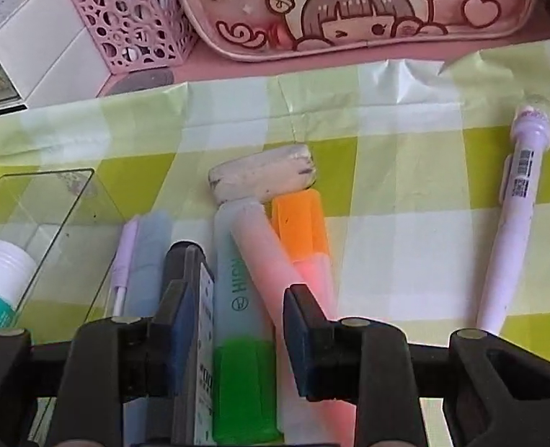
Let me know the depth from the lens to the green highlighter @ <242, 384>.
18.5 cm

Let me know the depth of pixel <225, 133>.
31.0 cm

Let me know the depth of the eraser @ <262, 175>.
25.3 cm

